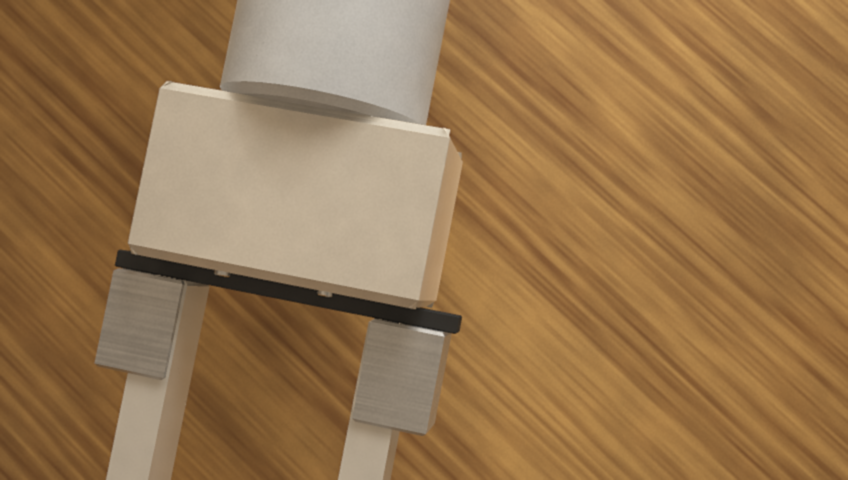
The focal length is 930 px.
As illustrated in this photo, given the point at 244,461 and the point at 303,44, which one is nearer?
the point at 303,44

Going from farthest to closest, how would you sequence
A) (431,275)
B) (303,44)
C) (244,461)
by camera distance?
1. (244,461)
2. (431,275)
3. (303,44)

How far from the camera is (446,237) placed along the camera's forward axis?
0.33 metres

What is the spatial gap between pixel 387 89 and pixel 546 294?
19.5 cm

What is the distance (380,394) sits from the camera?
0.29m

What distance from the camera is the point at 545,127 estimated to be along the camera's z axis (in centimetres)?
46.8

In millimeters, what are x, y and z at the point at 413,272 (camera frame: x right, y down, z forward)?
(-3, 10, 282)

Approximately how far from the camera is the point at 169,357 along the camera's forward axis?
30.4 centimetres

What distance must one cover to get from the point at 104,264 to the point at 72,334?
0.121 feet

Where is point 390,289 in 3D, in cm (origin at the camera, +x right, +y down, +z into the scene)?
(-1.0, 1.5, 28.2)

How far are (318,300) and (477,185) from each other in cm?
17.6

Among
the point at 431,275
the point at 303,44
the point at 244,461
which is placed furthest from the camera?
the point at 244,461

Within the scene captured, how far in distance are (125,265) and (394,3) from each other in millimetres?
125

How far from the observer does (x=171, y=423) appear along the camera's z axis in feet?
1.03

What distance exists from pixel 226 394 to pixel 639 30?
27.5 centimetres

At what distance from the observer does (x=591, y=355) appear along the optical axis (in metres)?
0.45

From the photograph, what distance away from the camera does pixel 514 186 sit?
0.46 metres

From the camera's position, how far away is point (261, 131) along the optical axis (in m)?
0.29

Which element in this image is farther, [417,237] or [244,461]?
[244,461]

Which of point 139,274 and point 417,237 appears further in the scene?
point 139,274

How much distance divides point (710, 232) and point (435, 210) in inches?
8.82

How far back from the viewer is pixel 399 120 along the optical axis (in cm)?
29.5

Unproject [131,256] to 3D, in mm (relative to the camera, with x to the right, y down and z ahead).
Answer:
(-98, 6, 313)
